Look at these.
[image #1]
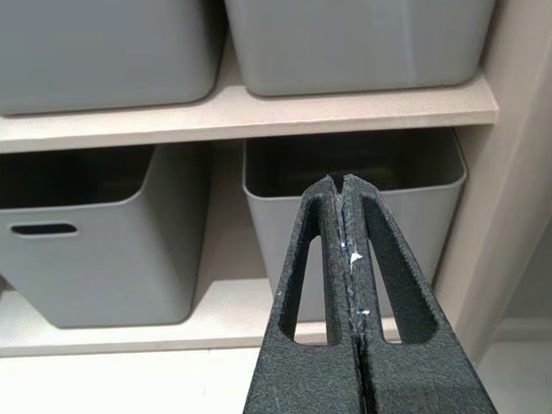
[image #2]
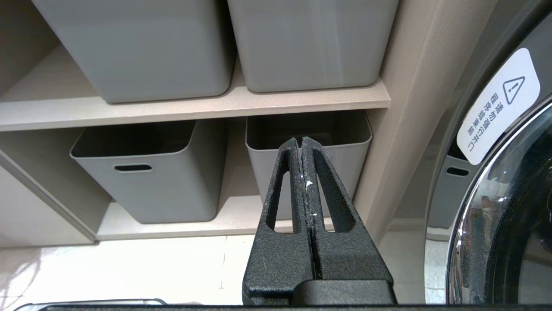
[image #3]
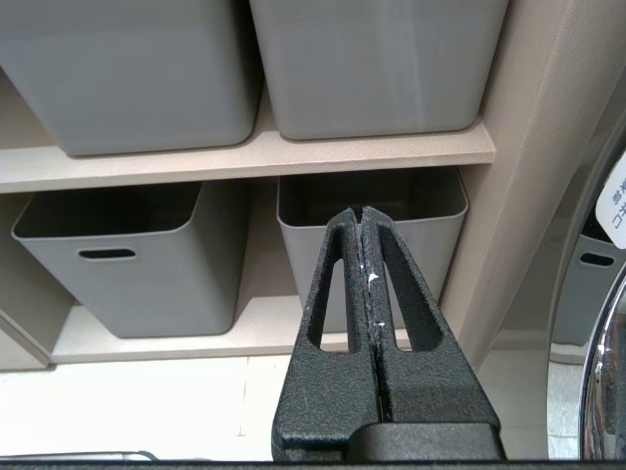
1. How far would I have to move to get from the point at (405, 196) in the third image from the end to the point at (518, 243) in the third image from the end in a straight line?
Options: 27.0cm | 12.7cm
12.7cm
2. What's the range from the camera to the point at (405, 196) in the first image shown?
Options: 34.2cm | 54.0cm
54.0cm
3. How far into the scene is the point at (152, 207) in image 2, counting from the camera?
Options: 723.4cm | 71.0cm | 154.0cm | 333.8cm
71.0cm
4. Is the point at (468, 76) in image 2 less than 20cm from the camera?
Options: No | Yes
No
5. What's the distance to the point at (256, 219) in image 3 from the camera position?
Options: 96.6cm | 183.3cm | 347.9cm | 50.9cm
96.6cm
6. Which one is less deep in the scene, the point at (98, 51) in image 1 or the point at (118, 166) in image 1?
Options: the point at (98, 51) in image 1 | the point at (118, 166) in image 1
the point at (98, 51) in image 1
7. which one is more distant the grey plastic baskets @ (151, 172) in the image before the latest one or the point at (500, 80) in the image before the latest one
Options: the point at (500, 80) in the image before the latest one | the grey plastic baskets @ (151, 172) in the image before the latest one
the grey plastic baskets @ (151, 172) in the image before the latest one
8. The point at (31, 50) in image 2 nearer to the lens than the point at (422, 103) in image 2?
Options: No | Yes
No
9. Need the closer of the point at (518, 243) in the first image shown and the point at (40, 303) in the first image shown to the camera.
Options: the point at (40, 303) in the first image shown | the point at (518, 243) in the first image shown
the point at (518, 243) in the first image shown
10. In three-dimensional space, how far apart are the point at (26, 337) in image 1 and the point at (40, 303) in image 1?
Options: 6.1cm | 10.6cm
10.6cm
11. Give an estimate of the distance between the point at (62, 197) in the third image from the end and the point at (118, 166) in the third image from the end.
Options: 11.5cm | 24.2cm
11.5cm
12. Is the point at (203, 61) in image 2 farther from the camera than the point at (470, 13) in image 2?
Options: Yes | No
Yes
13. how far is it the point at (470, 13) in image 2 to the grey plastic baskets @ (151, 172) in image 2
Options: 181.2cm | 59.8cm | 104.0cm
59.8cm
